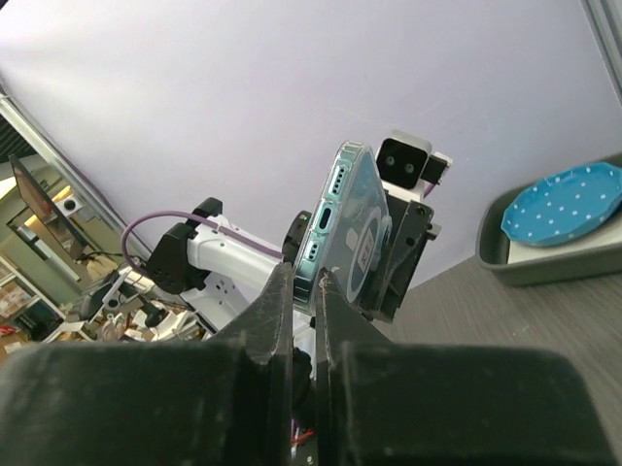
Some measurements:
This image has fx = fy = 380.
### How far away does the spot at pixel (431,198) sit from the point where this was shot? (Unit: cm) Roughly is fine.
83 cm

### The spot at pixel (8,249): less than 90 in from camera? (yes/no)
no

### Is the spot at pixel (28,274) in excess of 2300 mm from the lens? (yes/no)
yes

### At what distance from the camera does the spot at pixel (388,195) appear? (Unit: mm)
339 mm

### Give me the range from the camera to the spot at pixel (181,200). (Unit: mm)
853 mm

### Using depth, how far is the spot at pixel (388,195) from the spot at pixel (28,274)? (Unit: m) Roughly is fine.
4.11 m

